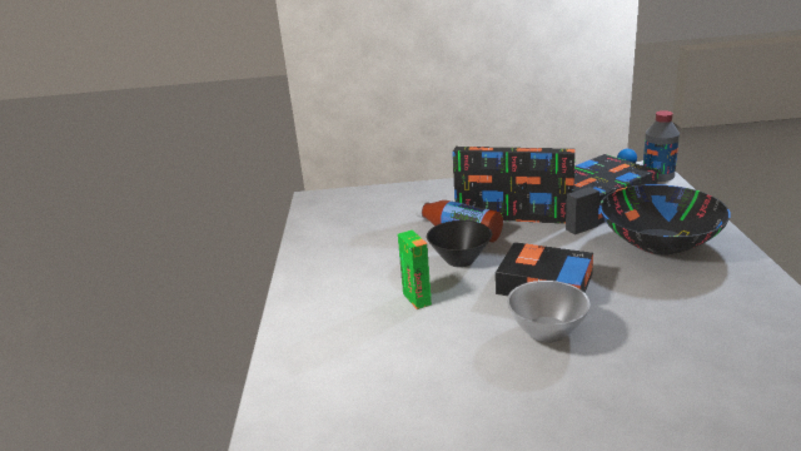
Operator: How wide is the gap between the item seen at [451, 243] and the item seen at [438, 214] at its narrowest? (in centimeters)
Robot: 1.2 centimetres
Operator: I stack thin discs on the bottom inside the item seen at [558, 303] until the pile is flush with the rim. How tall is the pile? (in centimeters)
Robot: 4.2 centimetres
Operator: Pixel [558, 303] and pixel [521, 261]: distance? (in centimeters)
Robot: 10.0 centimetres
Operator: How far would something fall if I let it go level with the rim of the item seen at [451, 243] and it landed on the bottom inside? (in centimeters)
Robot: 4.0 centimetres
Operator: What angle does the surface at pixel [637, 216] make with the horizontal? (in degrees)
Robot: 41 degrees
